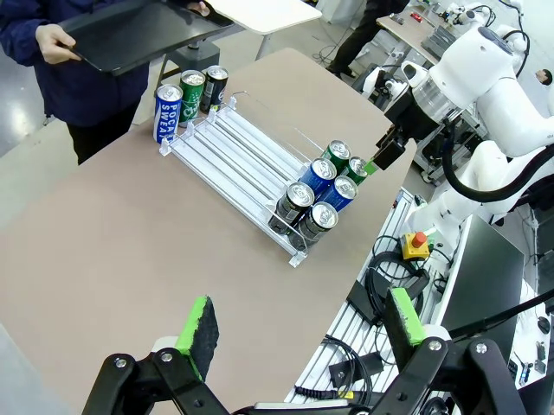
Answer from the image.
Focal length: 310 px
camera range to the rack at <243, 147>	28 inches
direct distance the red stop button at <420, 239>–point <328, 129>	17 inches
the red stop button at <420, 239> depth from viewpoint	34 inches
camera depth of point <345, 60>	92 inches
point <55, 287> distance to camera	17 inches
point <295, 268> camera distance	24 inches
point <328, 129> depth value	34 inches
